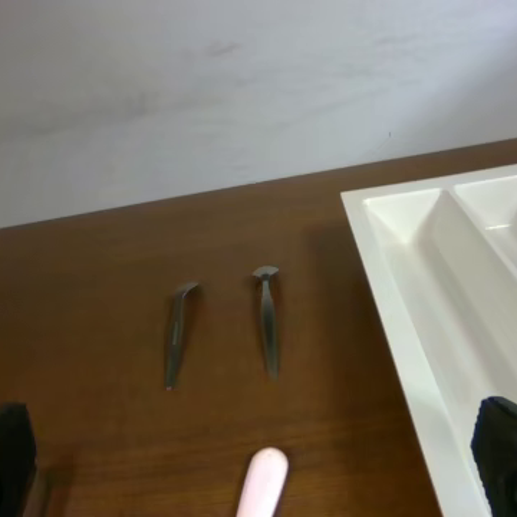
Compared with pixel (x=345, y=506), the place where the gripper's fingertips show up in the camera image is higher.
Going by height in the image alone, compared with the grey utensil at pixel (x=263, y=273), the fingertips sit lower.
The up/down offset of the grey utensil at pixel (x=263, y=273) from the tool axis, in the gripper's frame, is 13 cm down.
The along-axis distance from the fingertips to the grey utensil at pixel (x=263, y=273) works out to 31 cm.
